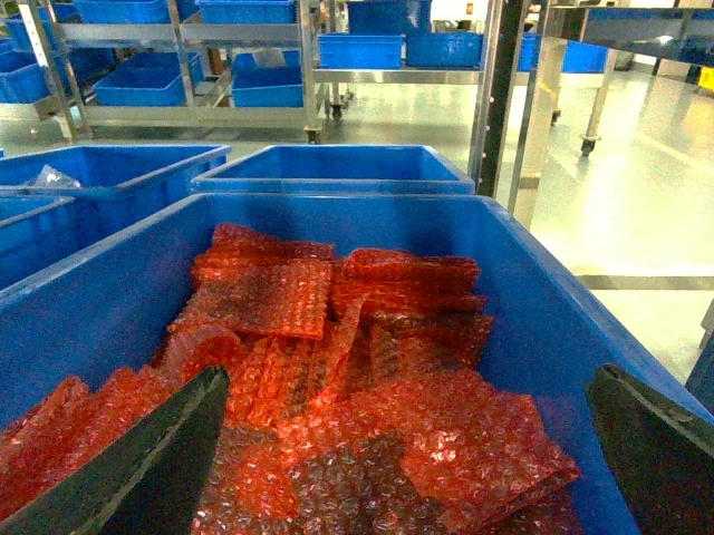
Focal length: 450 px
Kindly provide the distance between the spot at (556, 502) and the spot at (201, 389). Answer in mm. My estimate is 210 millimeters.
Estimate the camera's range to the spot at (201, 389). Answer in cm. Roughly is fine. Somewhere near 9 centimeters.
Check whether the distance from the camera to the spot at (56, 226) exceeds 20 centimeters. yes
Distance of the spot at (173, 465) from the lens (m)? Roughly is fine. Roughly 0.07 meters from the viewpoint.
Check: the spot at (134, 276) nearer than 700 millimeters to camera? yes
